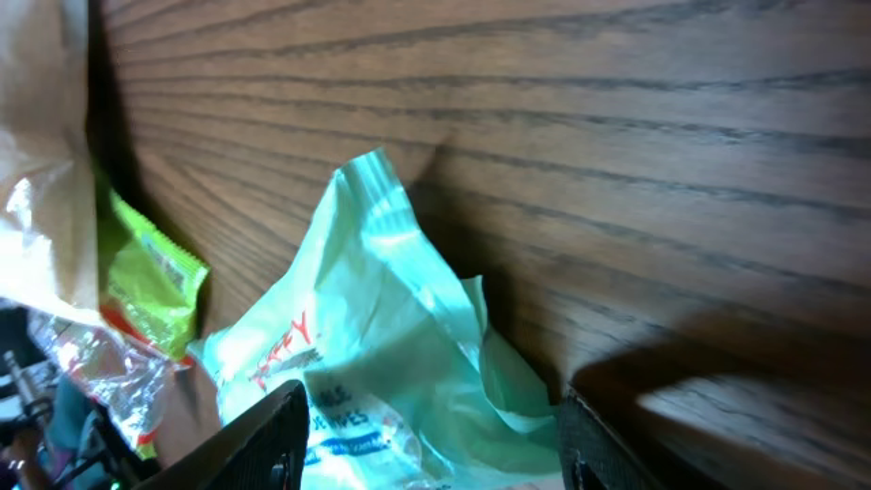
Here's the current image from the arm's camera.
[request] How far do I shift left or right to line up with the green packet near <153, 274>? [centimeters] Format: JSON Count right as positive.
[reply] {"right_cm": -14.4}
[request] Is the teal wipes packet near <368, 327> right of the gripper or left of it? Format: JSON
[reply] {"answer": "left"}
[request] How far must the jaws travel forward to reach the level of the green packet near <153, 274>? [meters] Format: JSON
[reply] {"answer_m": 0.125}
